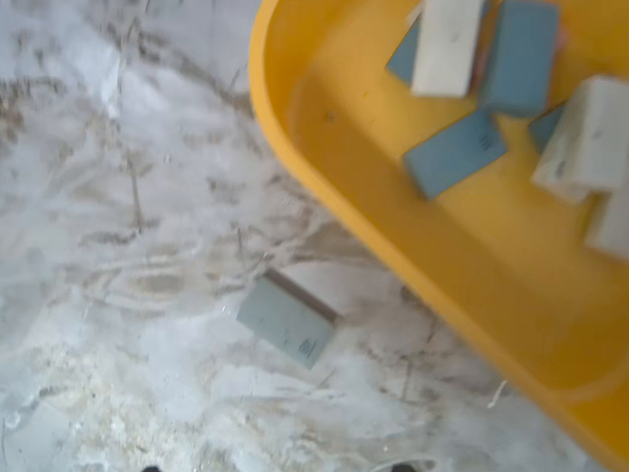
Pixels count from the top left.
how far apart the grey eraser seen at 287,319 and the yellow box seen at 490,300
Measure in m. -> Close to 0.103 m.
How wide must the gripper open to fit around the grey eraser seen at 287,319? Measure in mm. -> roughly 44 mm
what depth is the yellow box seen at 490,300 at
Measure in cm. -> 20.4 cm or so.
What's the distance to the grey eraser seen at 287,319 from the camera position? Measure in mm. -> It's about 196 mm away.
